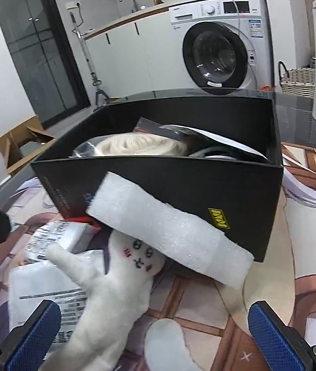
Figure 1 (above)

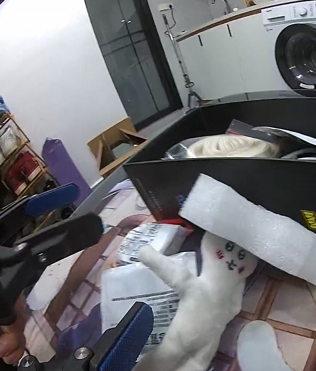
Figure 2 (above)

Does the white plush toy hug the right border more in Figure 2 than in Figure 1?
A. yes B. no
A.
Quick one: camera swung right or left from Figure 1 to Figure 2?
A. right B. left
B.
